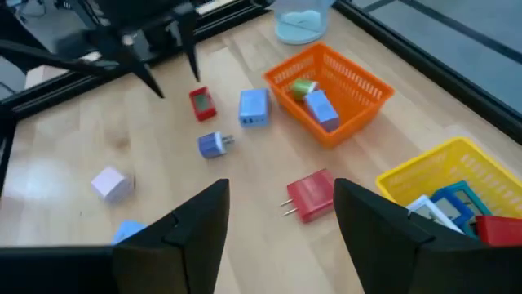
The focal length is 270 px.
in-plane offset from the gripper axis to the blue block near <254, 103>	1.9 cm left and 2.8 cm down.
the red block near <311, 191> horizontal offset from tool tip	5.0 cm right.
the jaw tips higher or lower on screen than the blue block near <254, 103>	Lower.
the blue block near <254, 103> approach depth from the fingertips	31.5 cm.
